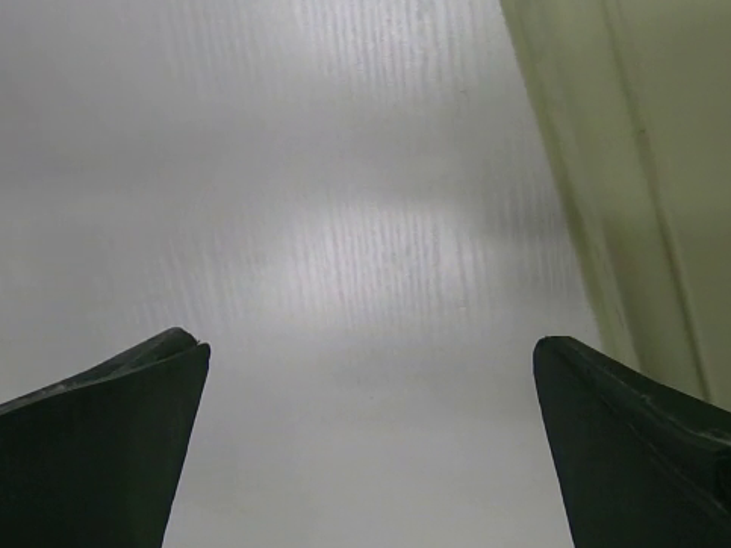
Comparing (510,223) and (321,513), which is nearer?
(510,223)

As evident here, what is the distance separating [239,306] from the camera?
0.269 m

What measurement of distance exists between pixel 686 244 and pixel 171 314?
0.722ft

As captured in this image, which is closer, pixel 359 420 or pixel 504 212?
pixel 504 212

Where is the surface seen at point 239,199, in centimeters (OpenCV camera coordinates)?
(-5.3, -3.2, 25.2)

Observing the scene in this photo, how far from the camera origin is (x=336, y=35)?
0.724 ft

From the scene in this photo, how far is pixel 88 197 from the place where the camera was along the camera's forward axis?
270 mm

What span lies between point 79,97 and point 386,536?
0.810 ft

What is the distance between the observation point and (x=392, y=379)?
26.3cm

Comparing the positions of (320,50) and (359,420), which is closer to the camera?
(320,50)

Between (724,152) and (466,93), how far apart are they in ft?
0.301

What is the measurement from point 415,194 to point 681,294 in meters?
0.107

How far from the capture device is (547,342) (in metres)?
0.144

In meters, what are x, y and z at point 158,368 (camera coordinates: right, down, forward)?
(-0.041, 0.019, 0.119)

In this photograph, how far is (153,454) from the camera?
11.8 centimetres

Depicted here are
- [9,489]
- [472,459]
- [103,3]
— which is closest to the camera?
[9,489]

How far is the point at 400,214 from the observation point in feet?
0.778

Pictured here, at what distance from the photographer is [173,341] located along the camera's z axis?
13.3cm

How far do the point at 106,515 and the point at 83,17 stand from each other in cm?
21.7

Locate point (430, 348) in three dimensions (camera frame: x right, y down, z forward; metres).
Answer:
(0.028, 0.032, 0.253)

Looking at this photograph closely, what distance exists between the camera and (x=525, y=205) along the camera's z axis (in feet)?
0.735

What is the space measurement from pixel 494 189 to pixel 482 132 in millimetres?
22

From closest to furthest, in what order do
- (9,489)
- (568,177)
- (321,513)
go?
(9,489), (568,177), (321,513)
